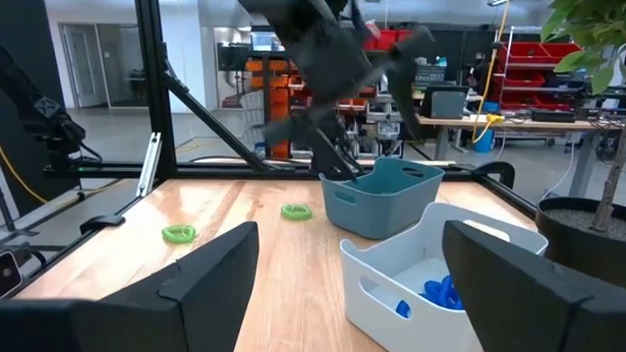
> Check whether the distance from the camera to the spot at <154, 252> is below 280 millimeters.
no
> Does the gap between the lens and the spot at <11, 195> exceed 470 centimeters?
no
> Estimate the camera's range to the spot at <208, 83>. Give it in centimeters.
I'd say 485.9 centimeters.
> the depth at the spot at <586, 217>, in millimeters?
It's about 371 millimeters away.
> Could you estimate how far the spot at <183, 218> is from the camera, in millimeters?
Somewhere near 557 millimeters.
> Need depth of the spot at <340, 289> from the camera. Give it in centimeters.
Depth: 38.0 centimeters.
